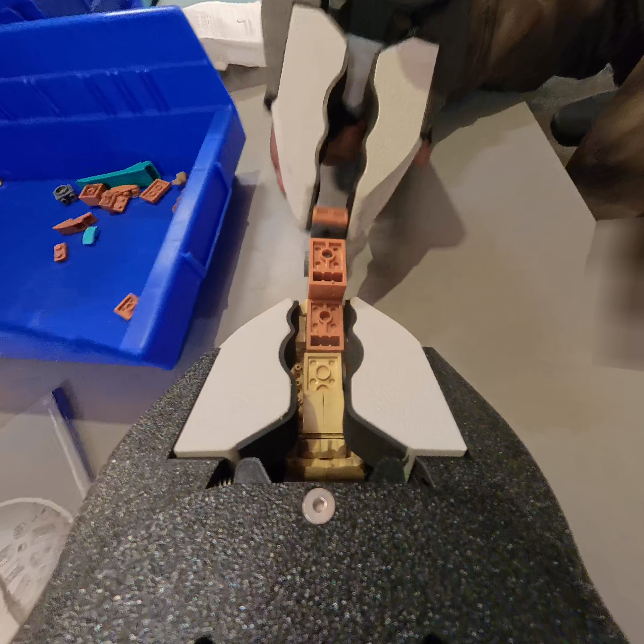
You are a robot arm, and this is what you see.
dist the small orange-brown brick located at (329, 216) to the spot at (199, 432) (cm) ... 10.2
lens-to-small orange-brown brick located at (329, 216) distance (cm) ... 12.5
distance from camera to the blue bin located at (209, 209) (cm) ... 17.7
